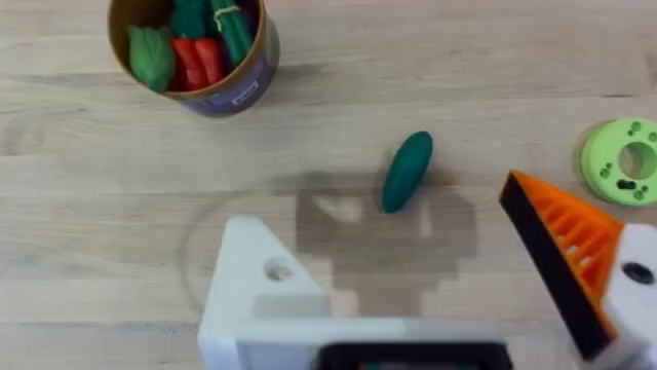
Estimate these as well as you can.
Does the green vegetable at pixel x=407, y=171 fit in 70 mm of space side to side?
Yes

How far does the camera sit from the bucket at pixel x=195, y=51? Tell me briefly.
Close to 352 mm.

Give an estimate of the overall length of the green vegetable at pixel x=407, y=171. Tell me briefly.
91 mm or so.

